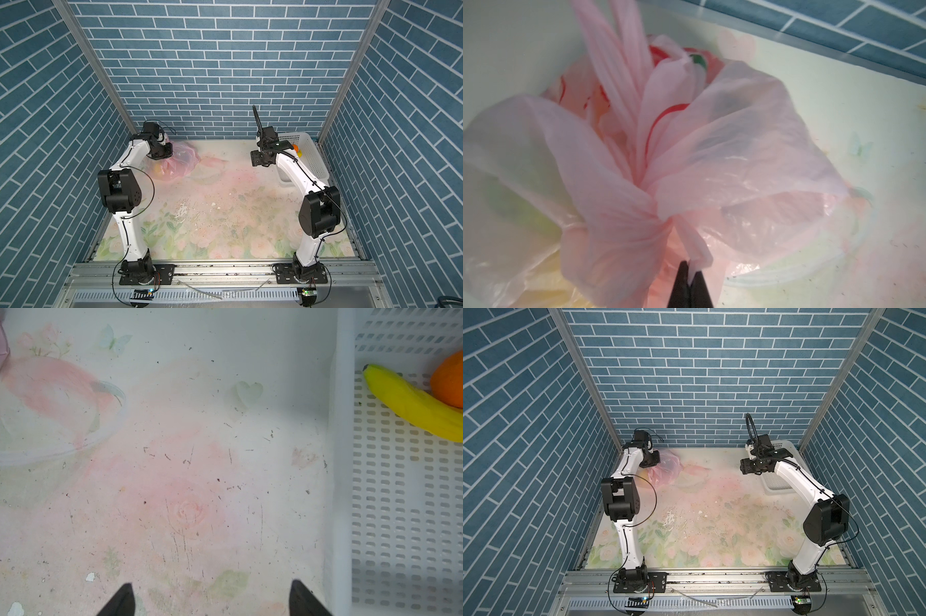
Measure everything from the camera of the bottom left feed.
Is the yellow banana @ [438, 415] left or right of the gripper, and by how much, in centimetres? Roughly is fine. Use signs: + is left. -24
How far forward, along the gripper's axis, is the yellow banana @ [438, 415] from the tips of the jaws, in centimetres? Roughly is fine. 17
